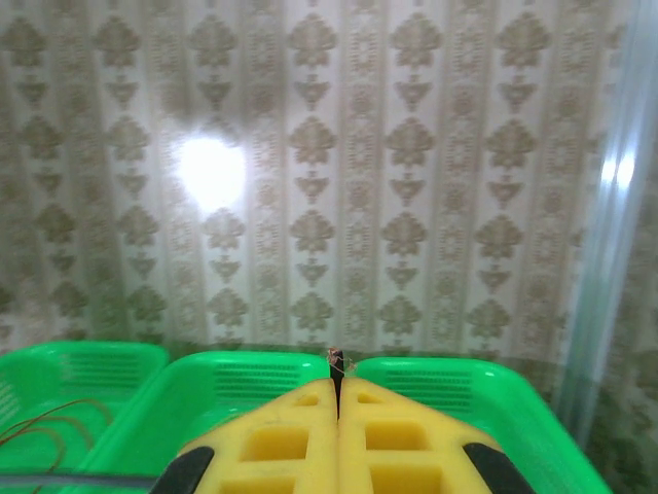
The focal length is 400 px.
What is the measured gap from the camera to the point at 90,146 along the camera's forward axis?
24.10 inches

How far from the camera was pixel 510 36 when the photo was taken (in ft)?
1.73

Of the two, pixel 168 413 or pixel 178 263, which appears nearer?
pixel 168 413

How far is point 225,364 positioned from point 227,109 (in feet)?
1.28

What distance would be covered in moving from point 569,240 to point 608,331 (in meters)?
0.14

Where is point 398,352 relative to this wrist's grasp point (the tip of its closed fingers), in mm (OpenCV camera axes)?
(109, 139, 571)

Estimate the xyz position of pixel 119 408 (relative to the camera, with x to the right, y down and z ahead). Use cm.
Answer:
(-34.5, 26.2, 64.6)

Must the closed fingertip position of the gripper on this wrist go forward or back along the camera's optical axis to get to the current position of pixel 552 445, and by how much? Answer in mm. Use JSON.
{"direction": "forward", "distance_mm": 377}

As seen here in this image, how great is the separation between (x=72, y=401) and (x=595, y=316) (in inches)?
32.95

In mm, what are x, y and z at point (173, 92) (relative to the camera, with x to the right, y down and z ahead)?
(-231, -225, 581)

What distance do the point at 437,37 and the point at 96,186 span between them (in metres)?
0.56

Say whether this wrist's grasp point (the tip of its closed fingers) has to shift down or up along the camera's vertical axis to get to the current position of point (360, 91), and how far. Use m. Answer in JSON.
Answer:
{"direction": "up", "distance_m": 0.253}

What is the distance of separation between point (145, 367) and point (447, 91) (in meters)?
0.63

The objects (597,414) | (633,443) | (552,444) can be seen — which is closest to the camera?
(552,444)

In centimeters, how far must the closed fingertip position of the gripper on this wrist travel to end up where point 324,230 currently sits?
53.0

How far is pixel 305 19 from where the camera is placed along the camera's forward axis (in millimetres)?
541

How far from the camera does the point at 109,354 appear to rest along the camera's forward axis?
0.65 m

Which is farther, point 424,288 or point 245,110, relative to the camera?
point 424,288

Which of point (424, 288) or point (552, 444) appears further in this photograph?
point (424, 288)

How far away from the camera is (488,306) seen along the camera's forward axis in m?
0.63

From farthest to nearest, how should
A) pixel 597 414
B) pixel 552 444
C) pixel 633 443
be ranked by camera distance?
pixel 597 414
pixel 633 443
pixel 552 444

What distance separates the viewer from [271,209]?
0.62 m

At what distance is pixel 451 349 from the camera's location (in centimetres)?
65.5

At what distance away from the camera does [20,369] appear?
0.63 meters

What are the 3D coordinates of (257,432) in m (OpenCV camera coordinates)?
(-0.013, 0.033, 0.070)

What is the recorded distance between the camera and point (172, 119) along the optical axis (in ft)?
1.94

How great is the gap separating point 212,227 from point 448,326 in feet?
1.34
